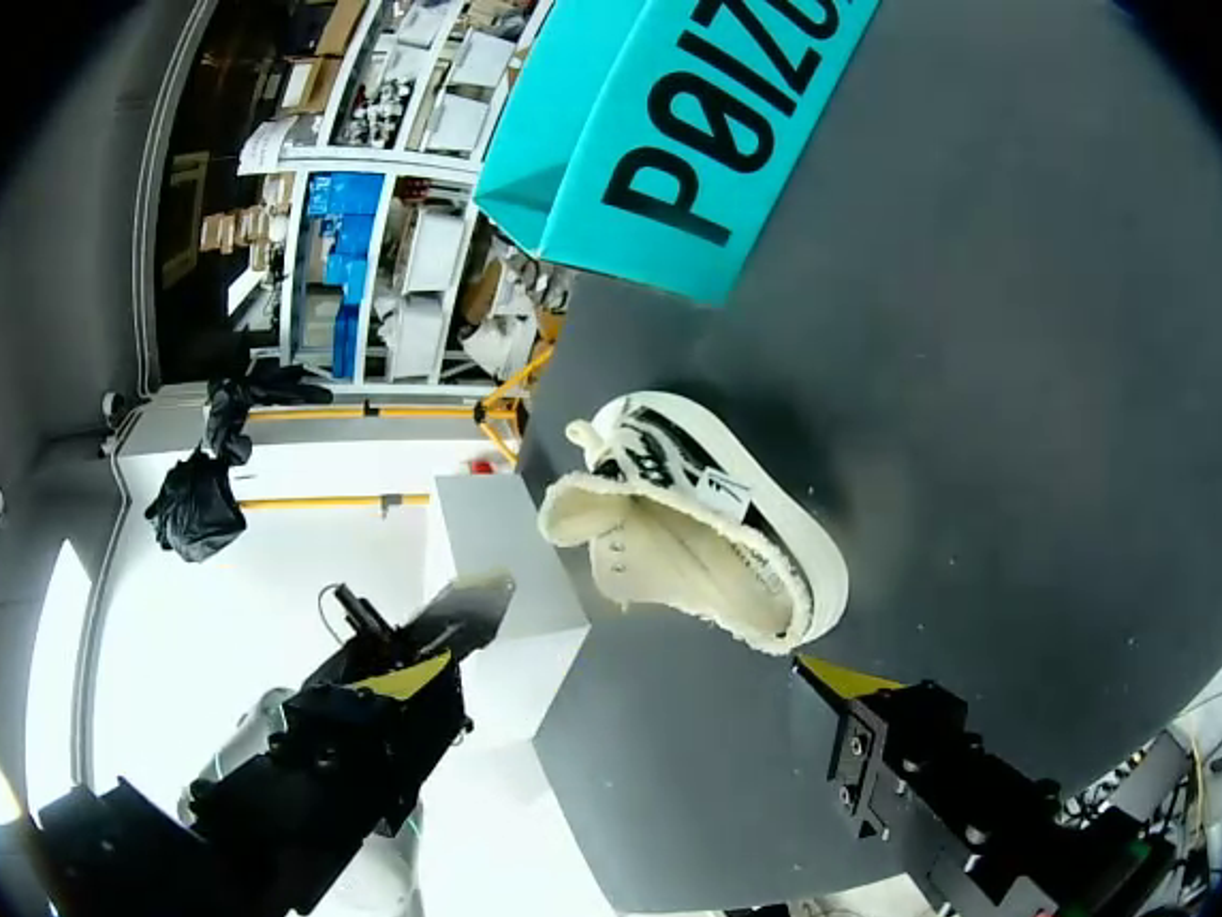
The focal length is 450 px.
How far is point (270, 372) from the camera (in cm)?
152.8
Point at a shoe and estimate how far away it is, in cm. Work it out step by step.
Pixel: (691, 546)
Endpoints: (622, 607), (760, 464)
Apparent span = sqrt((760 - 622)**2 + (607 - 464)**2) = 199 px
True span ~ 12.7 cm
Depth = focal length * true span / apparent span = 450 * 12.7 / 199 = 28.7 cm
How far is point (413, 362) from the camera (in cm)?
203.5
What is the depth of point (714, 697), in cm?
34.8
